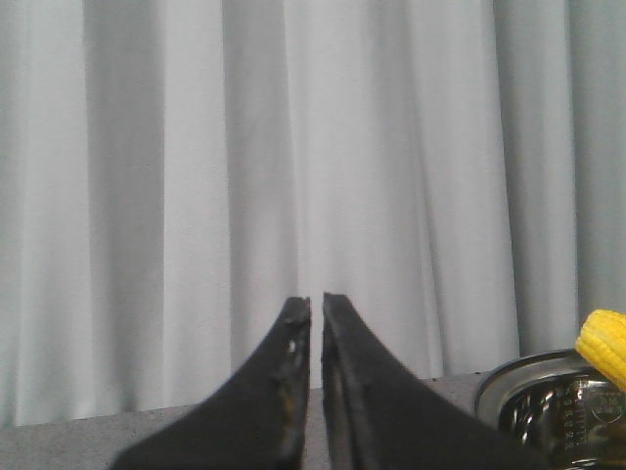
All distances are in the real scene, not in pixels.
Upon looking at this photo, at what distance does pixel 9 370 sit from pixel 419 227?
575 mm

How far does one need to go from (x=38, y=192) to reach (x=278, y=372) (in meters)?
0.622

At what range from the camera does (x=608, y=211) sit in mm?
718

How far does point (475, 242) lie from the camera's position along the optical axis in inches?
26.48

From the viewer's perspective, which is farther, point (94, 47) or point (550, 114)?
point (550, 114)

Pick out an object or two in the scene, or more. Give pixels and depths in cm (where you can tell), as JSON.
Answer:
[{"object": "white curtain", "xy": [294, 147], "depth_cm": 66.0}, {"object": "corn", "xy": [606, 343]}]

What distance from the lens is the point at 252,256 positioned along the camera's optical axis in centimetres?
65.2

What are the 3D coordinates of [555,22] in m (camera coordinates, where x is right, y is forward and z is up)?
(0.327, 0.659, 0.261)

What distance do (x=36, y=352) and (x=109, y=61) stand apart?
37.9 cm

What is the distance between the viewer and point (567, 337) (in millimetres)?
704

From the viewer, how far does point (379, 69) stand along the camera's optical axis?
0.627 metres

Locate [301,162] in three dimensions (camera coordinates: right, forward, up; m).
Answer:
(-0.016, 0.657, 0.073)

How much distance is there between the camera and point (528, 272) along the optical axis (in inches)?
27.92

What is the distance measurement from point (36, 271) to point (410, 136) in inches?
20.13

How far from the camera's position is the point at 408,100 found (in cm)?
65.3

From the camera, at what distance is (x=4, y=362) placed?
633 mm

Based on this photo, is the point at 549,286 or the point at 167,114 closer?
the point at 167,114

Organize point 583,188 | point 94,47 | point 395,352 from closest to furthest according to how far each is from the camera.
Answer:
1. point 94,47
2. point 395,352
3. point 583,188
